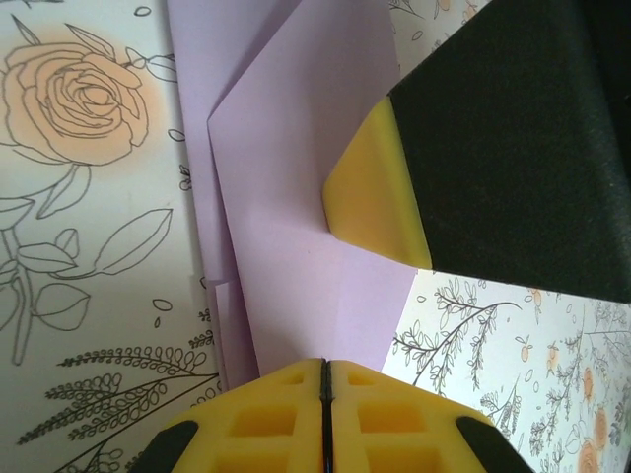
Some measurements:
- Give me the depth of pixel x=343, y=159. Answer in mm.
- 94 millimetres
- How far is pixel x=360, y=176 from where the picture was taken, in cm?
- 8.7 centimetres
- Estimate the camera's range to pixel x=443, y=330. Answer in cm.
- 15.8 centimetres
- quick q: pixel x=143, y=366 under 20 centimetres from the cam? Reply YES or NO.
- YES
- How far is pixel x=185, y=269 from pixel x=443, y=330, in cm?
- 11.1 centimetres
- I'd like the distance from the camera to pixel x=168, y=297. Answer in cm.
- 8.8 centimetres
